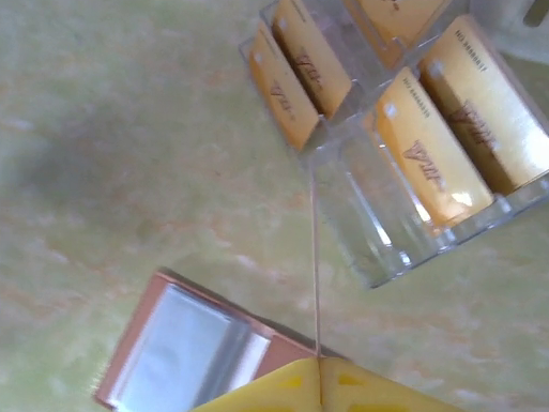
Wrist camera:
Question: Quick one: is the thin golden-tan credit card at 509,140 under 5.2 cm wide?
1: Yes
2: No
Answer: 1

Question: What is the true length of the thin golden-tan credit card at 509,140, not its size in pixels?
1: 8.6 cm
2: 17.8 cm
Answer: 1

